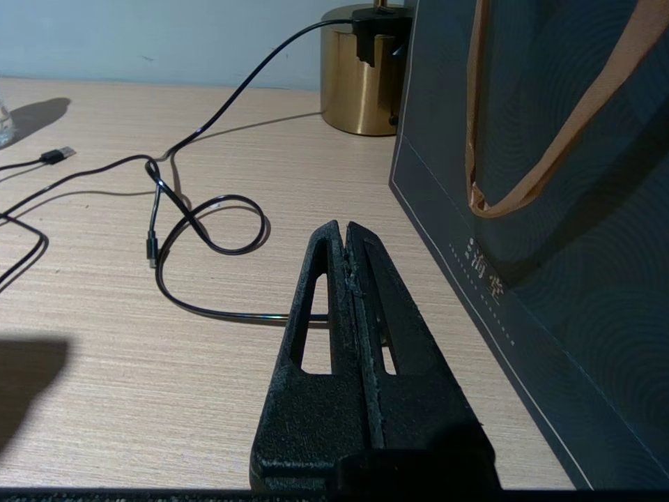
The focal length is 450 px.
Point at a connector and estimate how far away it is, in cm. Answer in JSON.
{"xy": [54, 155], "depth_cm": 43.3}
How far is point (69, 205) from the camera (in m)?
0.39
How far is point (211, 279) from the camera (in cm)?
31.9
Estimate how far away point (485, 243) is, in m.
0.26
